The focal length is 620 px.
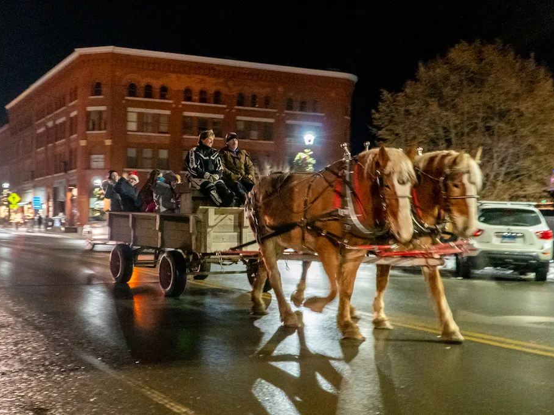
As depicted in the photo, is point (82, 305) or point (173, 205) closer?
point (82, 305)

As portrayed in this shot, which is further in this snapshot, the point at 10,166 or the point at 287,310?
the point at 10,166

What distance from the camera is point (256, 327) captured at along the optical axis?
26.6ft

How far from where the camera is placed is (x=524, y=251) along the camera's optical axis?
14.0 meters

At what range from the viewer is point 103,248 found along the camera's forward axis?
2660cm

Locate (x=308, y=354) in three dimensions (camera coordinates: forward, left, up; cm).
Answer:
(657, -33, -156)

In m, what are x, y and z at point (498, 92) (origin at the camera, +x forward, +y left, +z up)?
(22.55, -8.12, 4.21)

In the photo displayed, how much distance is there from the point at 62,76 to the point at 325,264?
54.5 meters

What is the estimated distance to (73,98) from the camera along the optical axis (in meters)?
54.6

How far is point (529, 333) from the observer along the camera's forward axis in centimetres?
780

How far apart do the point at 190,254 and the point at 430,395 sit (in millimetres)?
5819

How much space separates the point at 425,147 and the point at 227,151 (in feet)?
49.9

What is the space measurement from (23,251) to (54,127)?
1635 inches

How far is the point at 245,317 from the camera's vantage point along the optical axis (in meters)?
8.84

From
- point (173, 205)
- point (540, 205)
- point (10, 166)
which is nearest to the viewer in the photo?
point (173, 205)

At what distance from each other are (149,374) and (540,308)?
22.2ft

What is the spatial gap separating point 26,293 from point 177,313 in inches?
135

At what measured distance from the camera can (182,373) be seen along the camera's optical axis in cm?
583

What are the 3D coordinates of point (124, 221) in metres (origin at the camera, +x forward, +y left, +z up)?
(12.29, 3.02, -0.28)

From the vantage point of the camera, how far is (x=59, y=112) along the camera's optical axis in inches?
2282

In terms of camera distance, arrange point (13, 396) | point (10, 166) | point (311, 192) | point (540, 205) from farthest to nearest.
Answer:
point (10, 166)
point (540, 205)
point (311, 192)
point (13, 396)

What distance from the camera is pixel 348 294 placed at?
7.08 metres

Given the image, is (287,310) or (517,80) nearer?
(287,310)
